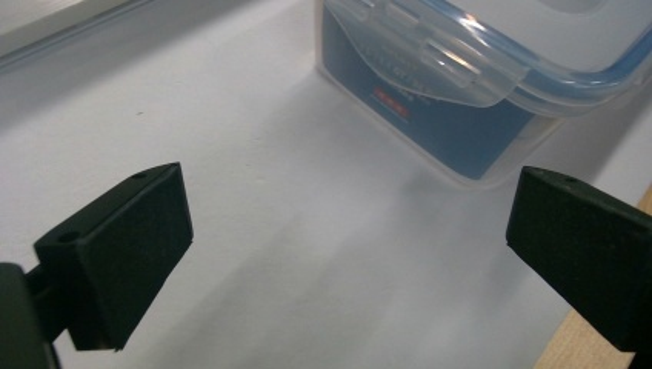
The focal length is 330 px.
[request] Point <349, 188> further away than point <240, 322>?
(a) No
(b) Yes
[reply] (b)
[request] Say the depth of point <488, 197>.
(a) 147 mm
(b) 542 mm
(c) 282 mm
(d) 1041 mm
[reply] (a)
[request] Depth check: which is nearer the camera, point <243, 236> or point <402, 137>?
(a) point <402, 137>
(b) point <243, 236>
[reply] (b)
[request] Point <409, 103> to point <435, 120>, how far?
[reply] 14 mm
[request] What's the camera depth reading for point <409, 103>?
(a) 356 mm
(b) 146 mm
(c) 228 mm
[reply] (b)
